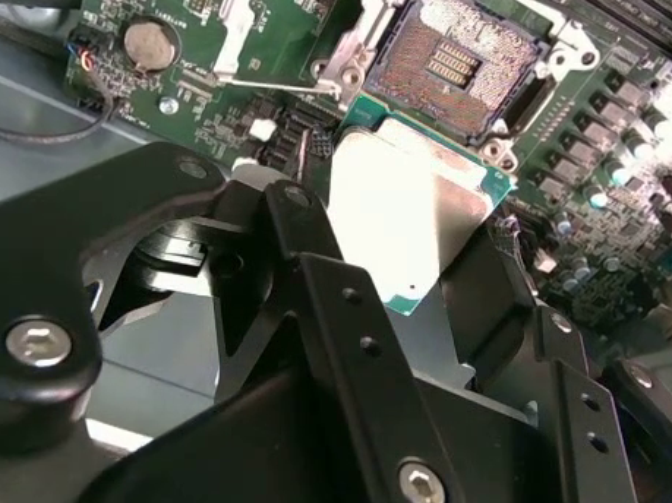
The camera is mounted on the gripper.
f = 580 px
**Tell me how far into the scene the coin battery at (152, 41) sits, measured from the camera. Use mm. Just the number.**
231

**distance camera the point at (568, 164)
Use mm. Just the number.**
252

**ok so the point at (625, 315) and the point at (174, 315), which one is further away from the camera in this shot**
point at (625, 315)

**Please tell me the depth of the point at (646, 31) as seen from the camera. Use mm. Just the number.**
219

